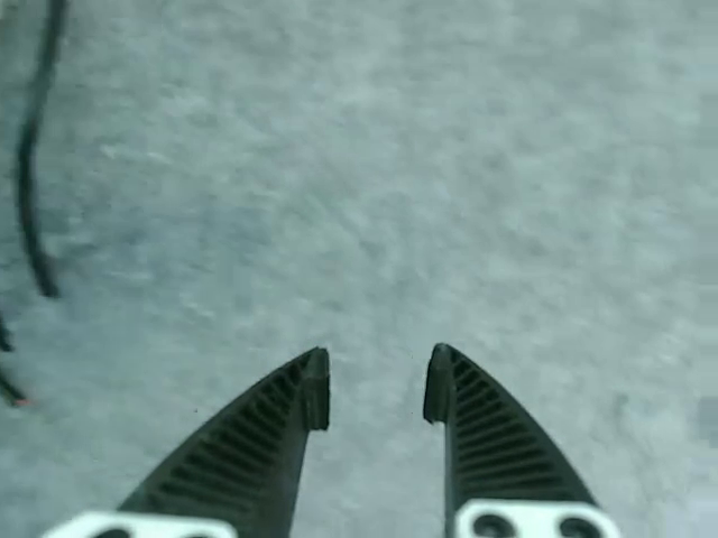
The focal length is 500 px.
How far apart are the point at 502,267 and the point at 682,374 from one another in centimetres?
8.7

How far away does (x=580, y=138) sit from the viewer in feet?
0.67

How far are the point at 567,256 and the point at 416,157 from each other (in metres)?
0.07

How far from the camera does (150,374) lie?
19.4cm

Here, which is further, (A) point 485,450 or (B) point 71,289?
(B) point 71,289

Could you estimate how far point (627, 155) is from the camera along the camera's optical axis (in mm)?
205

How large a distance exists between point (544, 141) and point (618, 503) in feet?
0.50

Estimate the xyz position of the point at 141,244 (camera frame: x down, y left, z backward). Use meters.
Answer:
(-0.010, 0.087, -0.193)

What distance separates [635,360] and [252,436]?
170 millimetres

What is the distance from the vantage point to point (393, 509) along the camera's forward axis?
0.670 feet

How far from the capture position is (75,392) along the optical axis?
0.636 ft

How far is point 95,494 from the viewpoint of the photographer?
198 mm

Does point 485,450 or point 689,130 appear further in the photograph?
point 689,130

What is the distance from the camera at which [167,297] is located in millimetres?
193

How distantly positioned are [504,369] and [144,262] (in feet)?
0.48

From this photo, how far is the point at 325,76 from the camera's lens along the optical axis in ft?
0.65

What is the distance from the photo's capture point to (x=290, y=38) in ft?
0.64

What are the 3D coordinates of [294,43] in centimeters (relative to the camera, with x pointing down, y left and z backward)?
(-8.7, 3.0, -19.5)

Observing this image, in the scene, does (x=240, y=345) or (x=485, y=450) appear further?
(x=240, y=345)

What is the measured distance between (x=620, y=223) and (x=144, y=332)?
192 millimetres

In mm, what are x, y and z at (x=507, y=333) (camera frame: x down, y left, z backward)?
(25, -54, -202)
